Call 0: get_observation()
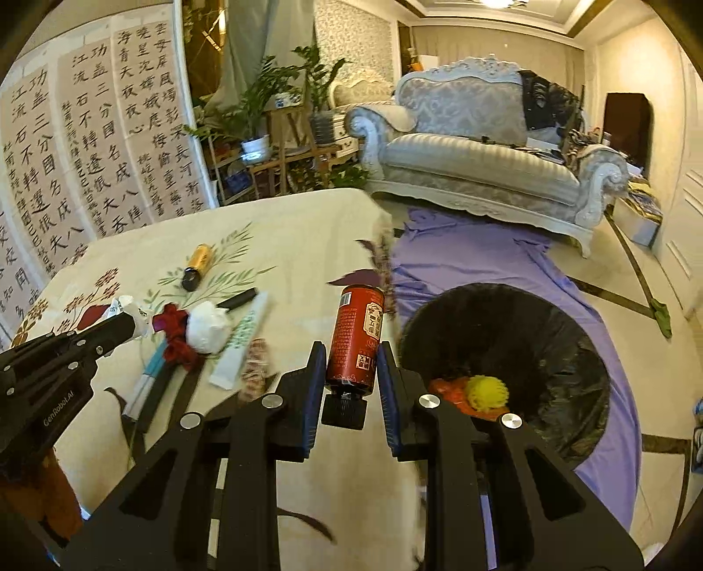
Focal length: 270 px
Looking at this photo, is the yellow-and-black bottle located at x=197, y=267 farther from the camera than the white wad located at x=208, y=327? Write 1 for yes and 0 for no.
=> 1
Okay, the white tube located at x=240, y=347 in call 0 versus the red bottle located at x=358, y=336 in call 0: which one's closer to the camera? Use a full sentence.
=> Between the white tube located at x=240, y=347 in call 0 and the red bottle located at x=358, y=336 in call 0, the lens is nearest to the red bottle.
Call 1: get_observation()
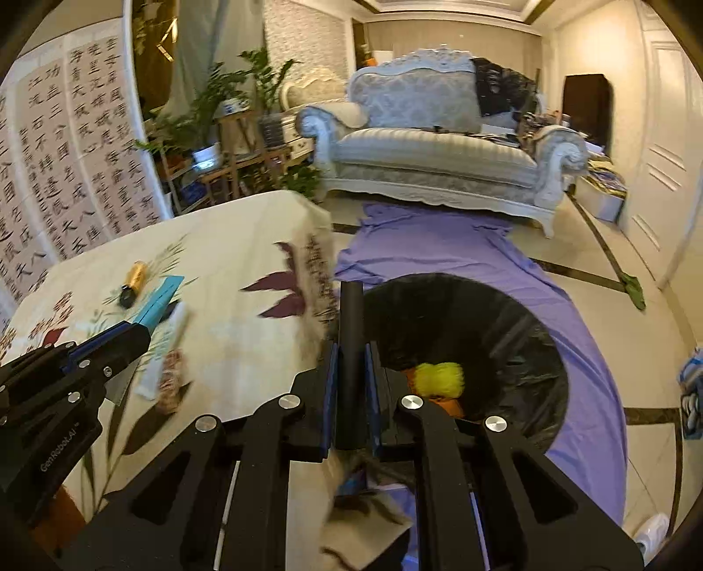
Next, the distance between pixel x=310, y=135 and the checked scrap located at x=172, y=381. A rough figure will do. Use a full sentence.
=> distance from pixel x=310, y=135 to the checked scrap located at x=172, y=381 is roughly 183 cm
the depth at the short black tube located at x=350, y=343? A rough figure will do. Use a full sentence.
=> Looking through the camera, the short black tube located at x=350, y=343 is about 12 cm away.
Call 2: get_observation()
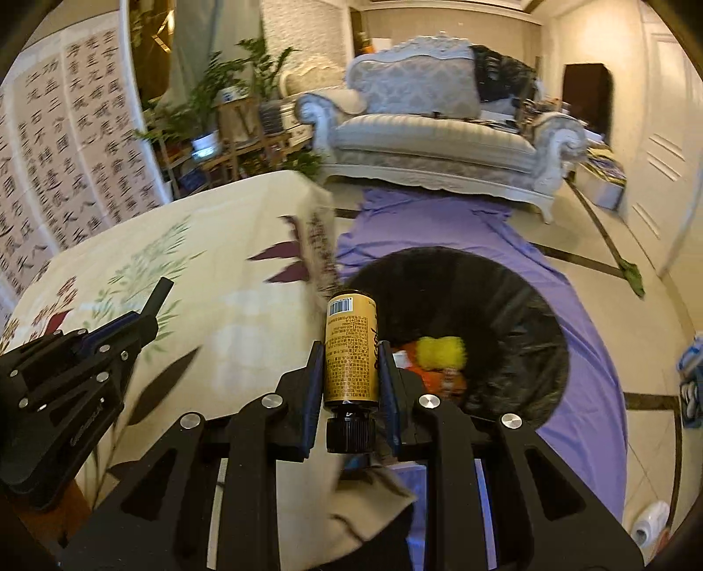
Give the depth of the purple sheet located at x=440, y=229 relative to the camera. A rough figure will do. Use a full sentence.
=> The purple sheet located at x=440, y=229 sits 136 cm from the camera.
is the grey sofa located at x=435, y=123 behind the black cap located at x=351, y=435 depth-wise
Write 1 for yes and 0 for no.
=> 1
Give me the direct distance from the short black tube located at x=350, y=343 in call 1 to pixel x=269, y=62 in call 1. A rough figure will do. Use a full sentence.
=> The short black tube located at x=350, y=343 in call 1 and pixel x=269, y=62 in call 1 sit about 173 cm from each other.
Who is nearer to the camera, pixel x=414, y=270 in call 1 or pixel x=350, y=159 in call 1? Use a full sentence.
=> Of pixel x=414, y=270 in call 1 and pixel x=350, y=159 in call 1, the camera is closer to pixel x=414, y=270 in call 1.
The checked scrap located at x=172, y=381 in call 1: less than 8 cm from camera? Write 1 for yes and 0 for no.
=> 0
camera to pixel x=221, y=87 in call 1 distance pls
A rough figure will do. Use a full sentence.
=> The photo places pixel x=221, y=87 in call 1 at a depth of 107 cm.
